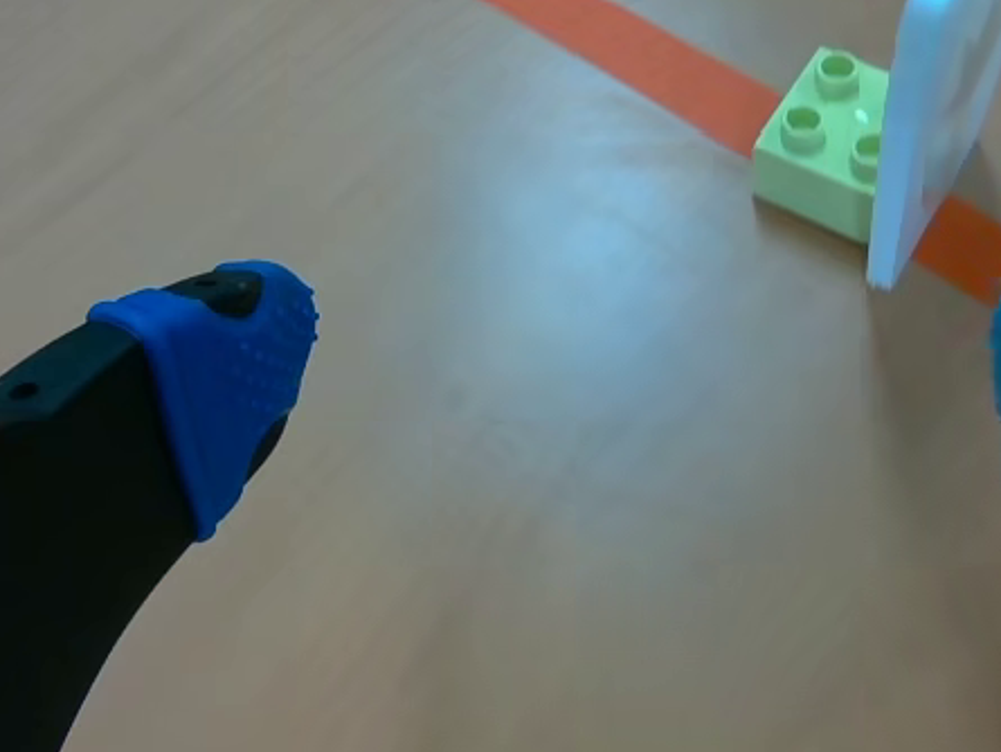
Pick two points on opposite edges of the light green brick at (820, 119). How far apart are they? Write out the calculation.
Actual size ~ 3.7 cm
Opposite edges: (807, 218), (830, 48)
Size in pixels = sqrt((830 - 807)**2 + (218 - 48)**2) = 172 px
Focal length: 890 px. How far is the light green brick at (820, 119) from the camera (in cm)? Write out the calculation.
Depth = focal length * actual size / size in pixels = 890 * 3.7 / 172 = 19.1 cm
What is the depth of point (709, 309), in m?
0.188
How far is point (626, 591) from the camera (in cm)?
16.4
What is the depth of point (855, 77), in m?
0.185
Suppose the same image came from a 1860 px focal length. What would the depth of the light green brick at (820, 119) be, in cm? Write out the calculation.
Depth = focal length * actual size / size in pixels = 1860 * 3.7 / 172 = 40.0 cm
